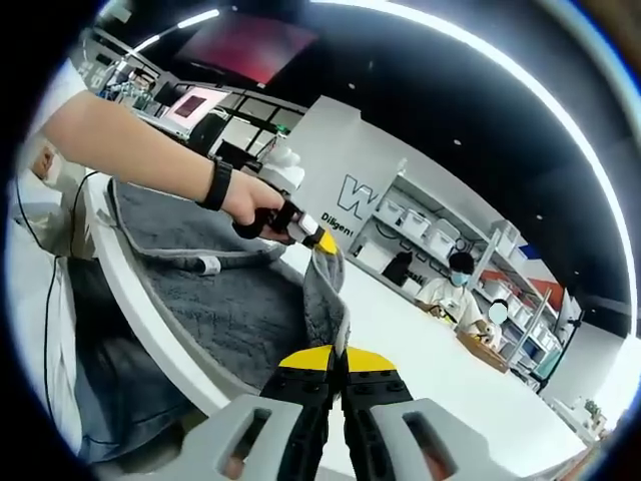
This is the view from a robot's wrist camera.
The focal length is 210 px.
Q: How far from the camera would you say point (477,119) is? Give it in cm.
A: 160.8 centimetres
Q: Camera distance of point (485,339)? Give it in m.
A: 1.017 metres
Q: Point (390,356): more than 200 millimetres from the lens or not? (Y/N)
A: Y
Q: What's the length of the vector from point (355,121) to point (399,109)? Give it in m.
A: 0.741 metres
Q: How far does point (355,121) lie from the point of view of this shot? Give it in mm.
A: 2780 millimetres
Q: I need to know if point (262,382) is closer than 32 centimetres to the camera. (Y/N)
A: Y
